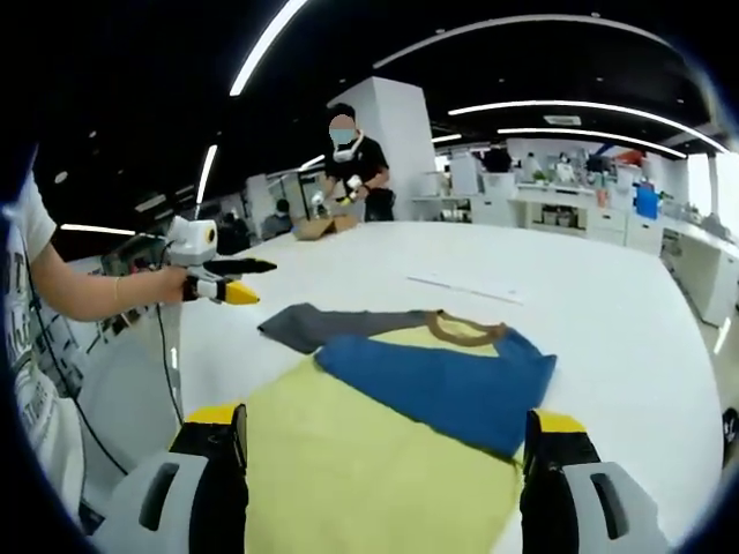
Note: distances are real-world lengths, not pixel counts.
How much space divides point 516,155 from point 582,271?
6270mm

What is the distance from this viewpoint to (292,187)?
5155 millimetres

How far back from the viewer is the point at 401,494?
0.546 ft

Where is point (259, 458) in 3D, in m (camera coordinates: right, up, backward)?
(-0.141, -0.188, -0.210)

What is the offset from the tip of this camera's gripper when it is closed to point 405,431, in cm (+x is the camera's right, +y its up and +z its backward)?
(1.4, -8.9, -10.6)

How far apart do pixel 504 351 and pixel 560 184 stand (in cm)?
572.3

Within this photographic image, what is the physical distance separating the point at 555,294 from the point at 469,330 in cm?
22.8

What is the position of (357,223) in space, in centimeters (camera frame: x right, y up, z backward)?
(-15.1, 44.9, -145.8)

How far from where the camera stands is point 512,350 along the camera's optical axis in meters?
0.30

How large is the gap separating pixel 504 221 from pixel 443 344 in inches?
86.20

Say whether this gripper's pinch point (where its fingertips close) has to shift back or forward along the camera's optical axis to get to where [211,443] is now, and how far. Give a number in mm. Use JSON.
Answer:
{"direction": "back", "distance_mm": 66}

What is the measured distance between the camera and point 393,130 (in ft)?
8.20

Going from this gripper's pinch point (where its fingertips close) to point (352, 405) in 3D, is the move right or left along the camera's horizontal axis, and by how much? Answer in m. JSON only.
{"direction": "left", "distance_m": 0.047}

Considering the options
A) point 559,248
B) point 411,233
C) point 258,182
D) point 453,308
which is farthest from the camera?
point 258,182

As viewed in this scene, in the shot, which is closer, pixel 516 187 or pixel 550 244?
pixel 550 244

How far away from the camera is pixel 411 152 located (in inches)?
108.57

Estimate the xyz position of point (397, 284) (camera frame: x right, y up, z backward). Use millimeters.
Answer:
(38, 27, -580)

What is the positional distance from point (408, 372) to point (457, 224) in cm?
95.2

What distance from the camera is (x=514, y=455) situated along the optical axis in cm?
16.8

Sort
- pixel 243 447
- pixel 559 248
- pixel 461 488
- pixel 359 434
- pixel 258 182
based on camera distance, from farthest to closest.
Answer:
pixel 258 182, pixel 559 248, pixel 359 434, pixel 461 488, pixel 243 447

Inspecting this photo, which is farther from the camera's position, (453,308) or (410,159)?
(410,159)

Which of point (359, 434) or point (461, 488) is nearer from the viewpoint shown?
point (461, 488)

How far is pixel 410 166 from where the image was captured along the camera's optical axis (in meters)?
2.79

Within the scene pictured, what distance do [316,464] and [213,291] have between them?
246mm

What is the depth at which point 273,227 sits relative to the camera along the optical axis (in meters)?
2.94

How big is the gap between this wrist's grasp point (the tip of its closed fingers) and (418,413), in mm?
144

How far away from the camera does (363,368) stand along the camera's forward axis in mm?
328
